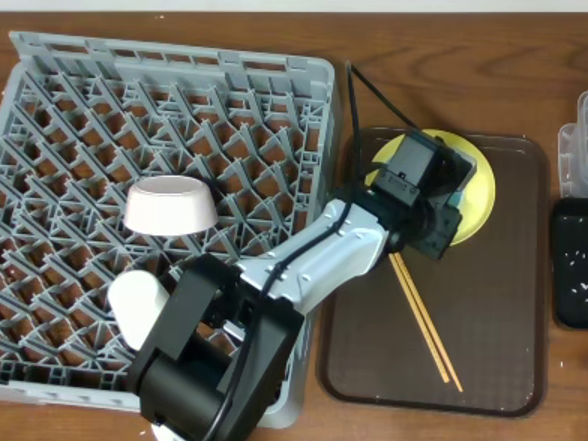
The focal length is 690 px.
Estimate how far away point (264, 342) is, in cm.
47.3
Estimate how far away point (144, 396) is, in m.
0.502
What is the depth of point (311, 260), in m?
0.550
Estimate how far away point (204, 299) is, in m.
0.484
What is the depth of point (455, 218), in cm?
80.7
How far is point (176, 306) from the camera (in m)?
0.489
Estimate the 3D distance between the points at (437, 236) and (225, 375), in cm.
39.8
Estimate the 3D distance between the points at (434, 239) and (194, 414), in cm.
41.1
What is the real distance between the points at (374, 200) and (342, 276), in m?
0.094
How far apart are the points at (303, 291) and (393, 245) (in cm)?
16.6
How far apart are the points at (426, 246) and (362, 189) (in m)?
0.180
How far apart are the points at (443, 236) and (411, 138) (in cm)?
15.9
